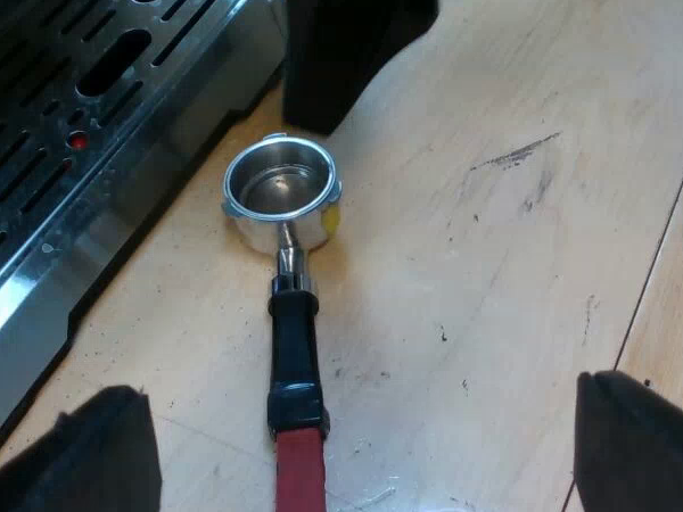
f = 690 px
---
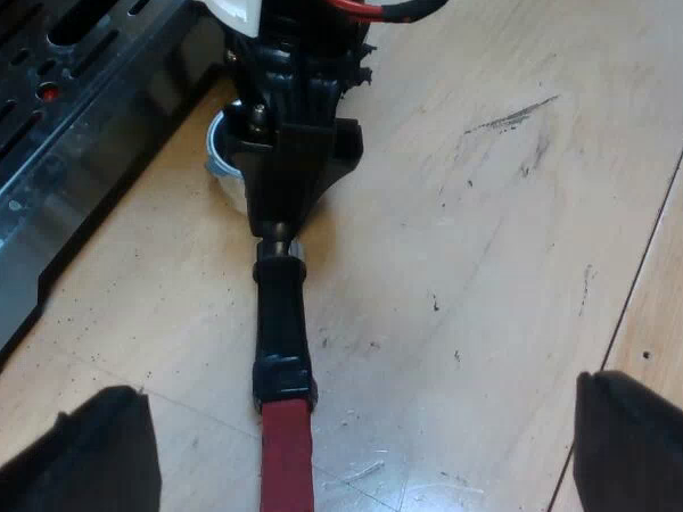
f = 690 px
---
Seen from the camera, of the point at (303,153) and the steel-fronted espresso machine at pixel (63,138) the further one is the steel-fronted espresso machine at pixel (63,138).
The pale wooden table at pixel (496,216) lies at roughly three hundred sixty-six millimetres from the camera.
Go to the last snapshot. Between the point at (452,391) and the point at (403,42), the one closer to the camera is the point at (452,391).
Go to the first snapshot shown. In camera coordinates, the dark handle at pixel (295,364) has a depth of three hundred twenty-four millimetres.
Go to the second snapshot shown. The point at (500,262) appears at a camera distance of three hundred fifty-two millimetres.
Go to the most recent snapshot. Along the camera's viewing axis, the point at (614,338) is three hundred thirty-one millimetres out.
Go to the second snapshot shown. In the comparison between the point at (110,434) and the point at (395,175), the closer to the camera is the point at (110,434).
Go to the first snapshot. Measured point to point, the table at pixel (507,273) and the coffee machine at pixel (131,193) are two hundred two millimetres apart.
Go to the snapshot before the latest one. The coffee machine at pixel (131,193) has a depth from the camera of three hundred fifty-four millimetres.
